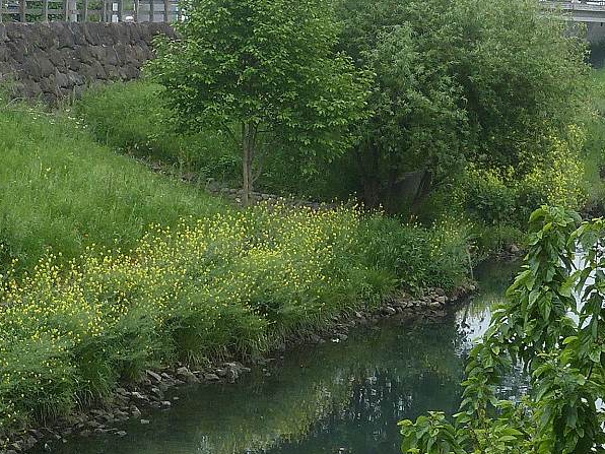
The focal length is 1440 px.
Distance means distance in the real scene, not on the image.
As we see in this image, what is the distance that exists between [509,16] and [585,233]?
21645 mm

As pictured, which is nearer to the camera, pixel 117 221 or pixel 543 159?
pixel 117 221

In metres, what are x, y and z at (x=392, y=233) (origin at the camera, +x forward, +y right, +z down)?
(26.76, 1.67, 0.11)

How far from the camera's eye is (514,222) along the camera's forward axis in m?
31.4

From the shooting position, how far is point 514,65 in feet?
90.4

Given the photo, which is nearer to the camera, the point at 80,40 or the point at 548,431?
the point at 548,431

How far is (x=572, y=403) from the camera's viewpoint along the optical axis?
6.67 m

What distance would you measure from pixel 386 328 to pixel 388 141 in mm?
4502

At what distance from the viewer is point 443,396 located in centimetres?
2031

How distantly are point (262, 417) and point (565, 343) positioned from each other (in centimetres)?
1283

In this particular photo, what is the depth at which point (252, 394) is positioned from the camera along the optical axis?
20321 millimetres

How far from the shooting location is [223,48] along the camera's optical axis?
25.7m

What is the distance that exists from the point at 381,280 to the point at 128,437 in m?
8.35

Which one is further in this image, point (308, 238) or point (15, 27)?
point (15, 27)

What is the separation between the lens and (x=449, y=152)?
27.5 meters

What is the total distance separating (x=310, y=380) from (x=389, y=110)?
7.48m

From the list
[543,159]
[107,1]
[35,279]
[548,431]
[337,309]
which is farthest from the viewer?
[107,1]

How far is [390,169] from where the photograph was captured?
2910 centimetres

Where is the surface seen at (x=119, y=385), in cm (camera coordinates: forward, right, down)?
(1912, -243, 210)

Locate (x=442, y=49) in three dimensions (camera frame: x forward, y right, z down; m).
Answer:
(27.53, 2.67, -3.41)

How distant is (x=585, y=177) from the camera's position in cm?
3673

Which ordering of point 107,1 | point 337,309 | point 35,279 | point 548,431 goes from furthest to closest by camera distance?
point 107,1 > point 337,309 > point 35,279 > point 548,431

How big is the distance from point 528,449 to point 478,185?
23146 millimetres
